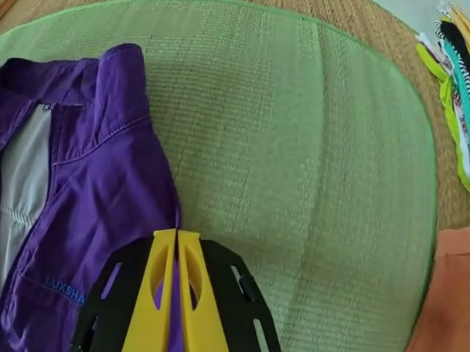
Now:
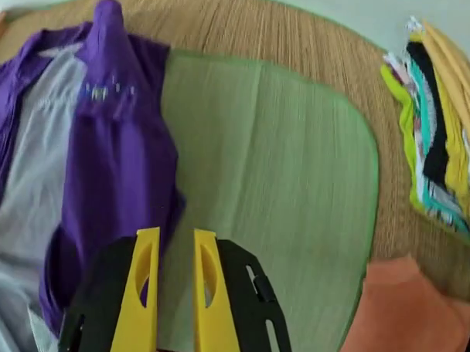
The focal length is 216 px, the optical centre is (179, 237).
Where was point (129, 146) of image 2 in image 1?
moved
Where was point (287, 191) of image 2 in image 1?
[365, 148]
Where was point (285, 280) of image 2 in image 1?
[370, 248]
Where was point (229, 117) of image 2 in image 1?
[297, 67]
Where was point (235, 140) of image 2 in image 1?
[307, 89]
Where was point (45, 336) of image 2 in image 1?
hidden
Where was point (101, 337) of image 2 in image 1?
on the gripper
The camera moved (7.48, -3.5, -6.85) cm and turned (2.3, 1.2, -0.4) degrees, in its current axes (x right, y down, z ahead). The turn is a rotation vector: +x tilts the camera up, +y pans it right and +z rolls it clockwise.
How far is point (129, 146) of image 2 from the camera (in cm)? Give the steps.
Same point in image 1: it moved, so can't triangulate
Depth by eye ~ 23.9 cm
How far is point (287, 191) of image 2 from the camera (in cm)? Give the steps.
Same point in image 1: (365, 148)
Lens distortion: too large to triangulate
Depth by eye ~ 26.7 cm
